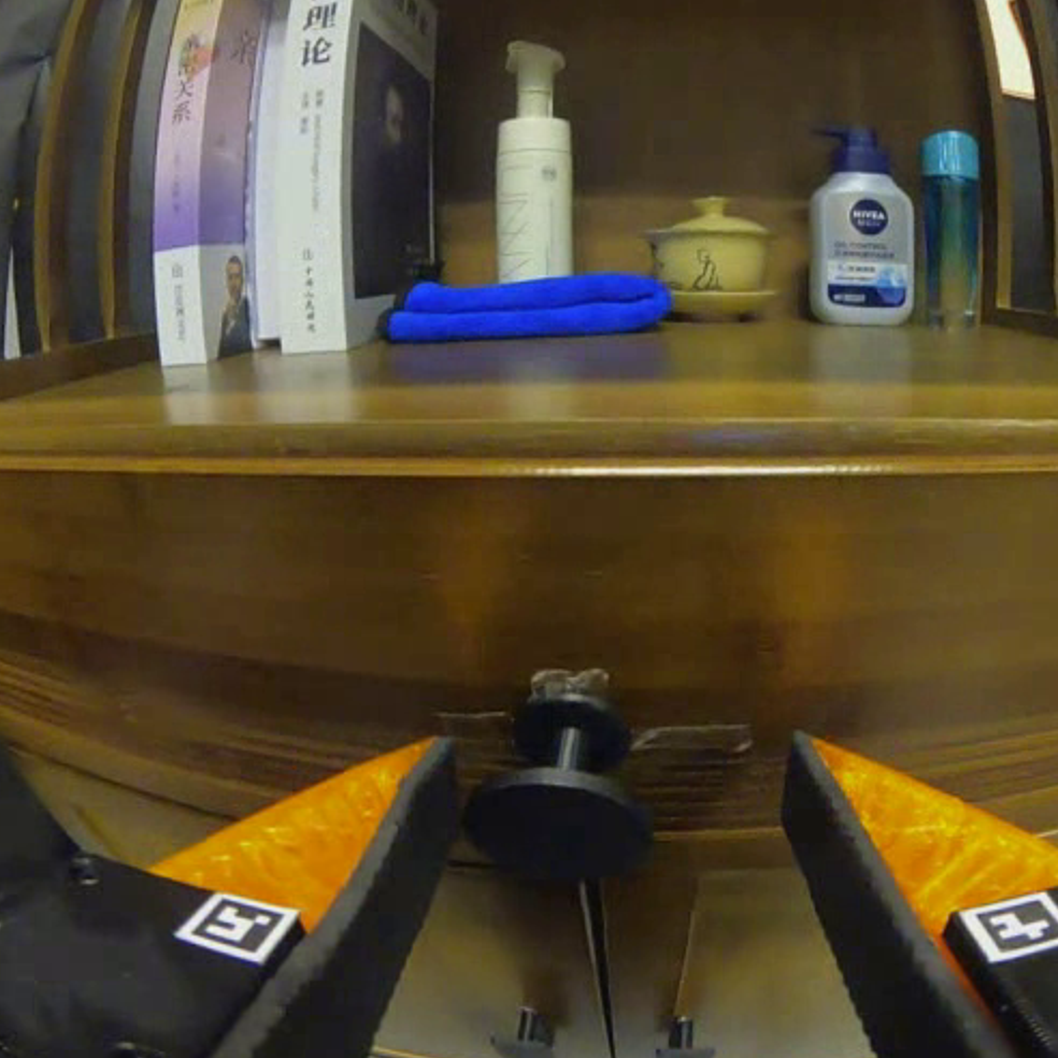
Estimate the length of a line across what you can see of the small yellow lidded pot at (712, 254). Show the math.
Actual size ≈ 6.8 cm
Edge pixels: (652, 261), (768, 256)
Apparent size = √((768 - 652)² + (261 - 256)²) = 116 px
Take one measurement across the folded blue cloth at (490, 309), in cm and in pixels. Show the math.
Actual size ≈ 13.8 cm
Edge pixels: (389, 314), (670, 301)
Apparent size = √((670 - 389)² + (314 - 301)²) = 281 px
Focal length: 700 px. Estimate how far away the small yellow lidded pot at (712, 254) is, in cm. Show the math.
Distance = focal length · actual size / apparent size = 700 · 6.8 / 116 = 41.0 cm
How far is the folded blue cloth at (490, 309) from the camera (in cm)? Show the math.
Distance = focal length · actual size / apparent size = 700 · 13.8 / 281 = 34.4 cm
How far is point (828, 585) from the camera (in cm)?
15.5
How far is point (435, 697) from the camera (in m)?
0.17
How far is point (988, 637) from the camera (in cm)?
15.8
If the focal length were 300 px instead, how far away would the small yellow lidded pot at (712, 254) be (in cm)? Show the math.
Distance = focal length · actual size / apparent size = 300 · 6.8 / 116 = 17.6 cm
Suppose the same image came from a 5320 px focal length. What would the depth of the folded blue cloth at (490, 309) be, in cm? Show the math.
Distance = focal length · actual size / apparent size = 5320 · 13.8 / 281 = 261.3 cm
